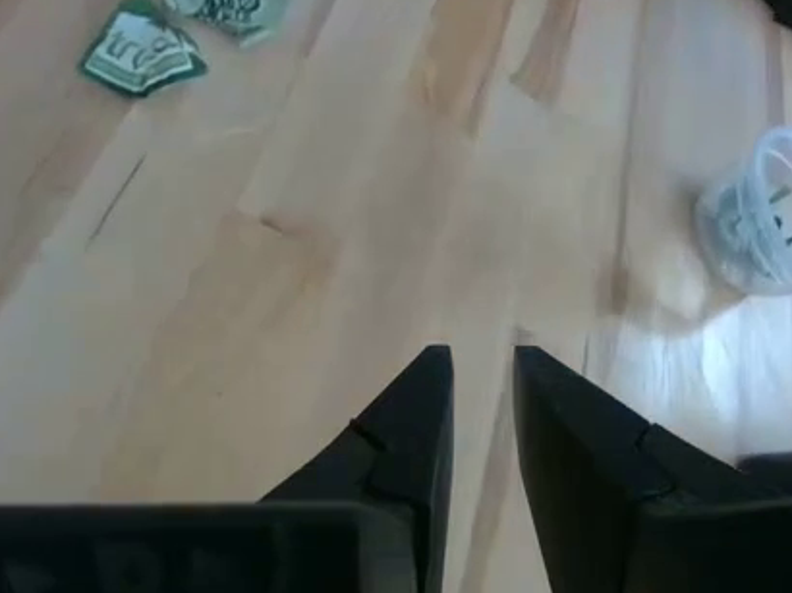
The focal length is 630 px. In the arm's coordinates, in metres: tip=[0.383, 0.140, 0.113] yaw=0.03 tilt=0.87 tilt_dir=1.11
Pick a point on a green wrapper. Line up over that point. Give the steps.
Green wrapper: pixel (141, 56)
Where the gripper would land: (284, 451)
Error right in the picture ≈ -0.067 m
Error up in the picture ≈ 0.126 m
Picture right, in the arm's axes = (cos(yaw), sin(yaw)) = (cos(0.03), sin(0.03)) = (1.000, 0.030)
Picture up, in the arm's axes = (-sin(yaw), cos(yaw)) = (-0.030, 1.000)
Move = error right × picture right + error up × picture up = -0.067 × (1.000, 0.030) + 0.126 × (-0.030, 1.000) = (-0.071, 0.124) m
New position = tip + move = (0.383, 0.140) + (-0.071, 0.124) = (0.312, 0.264) m
Distance to move = √((-0.071)² + 0.124²) = 0.143 m
Already lined up (within 0.02 m)? 0.143 ≥ 0.02, so no
